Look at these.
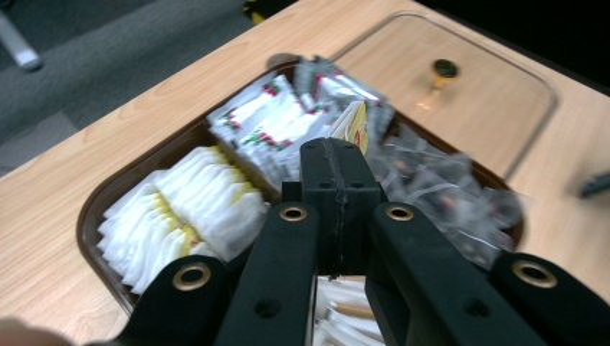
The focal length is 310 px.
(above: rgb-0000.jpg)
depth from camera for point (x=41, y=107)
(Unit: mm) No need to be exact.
About 1248 millimeters.
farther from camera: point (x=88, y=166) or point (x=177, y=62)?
Point (x=177, y=62).
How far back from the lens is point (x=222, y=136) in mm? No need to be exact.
About 263 millimeters.
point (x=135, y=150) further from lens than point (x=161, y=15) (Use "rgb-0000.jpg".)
No.
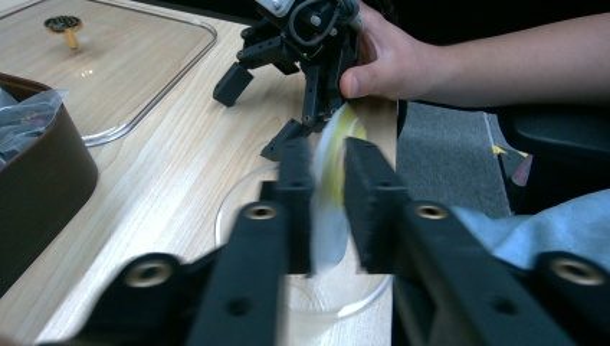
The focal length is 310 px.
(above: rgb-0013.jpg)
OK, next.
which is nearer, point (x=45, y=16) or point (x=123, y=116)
Point (x=123, y=116).
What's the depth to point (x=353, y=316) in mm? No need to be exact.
About 191 millimeters.
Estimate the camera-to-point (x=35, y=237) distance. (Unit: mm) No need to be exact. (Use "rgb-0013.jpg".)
About 186 millimeters.
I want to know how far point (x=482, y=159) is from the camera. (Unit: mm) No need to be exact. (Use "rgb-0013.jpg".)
About 1157 millimeters.
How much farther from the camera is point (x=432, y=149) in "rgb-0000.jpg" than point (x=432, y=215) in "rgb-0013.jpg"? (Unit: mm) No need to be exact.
183 millimeters.
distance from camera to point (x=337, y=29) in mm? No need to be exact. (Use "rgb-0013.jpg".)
About 227 millimeters.
